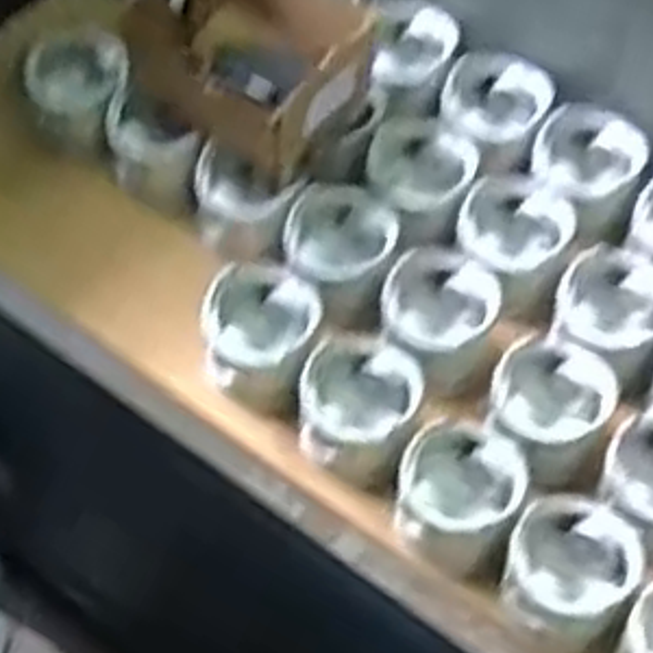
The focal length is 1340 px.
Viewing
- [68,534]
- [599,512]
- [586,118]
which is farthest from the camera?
[586,118]

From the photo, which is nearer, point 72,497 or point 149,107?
point 72,497

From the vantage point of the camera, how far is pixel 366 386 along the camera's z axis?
1.213 meters

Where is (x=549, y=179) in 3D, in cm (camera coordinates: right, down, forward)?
(21.4, -14.0, 130.3)

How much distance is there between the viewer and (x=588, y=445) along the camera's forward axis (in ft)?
3.785

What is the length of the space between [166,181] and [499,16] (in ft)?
1.245

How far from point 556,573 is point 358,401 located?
0.241 metres

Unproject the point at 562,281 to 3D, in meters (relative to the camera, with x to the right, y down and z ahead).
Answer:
(0.218, -0.041, 1.245)

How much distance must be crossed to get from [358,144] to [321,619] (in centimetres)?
47.1

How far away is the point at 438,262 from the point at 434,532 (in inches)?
10.79

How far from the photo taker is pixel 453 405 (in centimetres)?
119.8

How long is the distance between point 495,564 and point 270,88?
519 mm

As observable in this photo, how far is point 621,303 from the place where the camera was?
1.238 m

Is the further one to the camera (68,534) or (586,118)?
(586,118)

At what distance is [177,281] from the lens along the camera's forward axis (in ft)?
4.419

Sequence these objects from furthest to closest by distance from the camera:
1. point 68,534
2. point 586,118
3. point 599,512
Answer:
point 586,118 → point 68,534 → point 599,512

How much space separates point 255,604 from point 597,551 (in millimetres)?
371

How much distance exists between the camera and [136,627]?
1287 millimetres

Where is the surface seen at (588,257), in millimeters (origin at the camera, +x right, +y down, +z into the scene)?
(243, -63, 1253)

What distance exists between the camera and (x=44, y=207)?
4.418 feet

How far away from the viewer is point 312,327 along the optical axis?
3.954 ft

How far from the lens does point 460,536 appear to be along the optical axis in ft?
3.661

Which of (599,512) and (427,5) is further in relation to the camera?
(427,5)
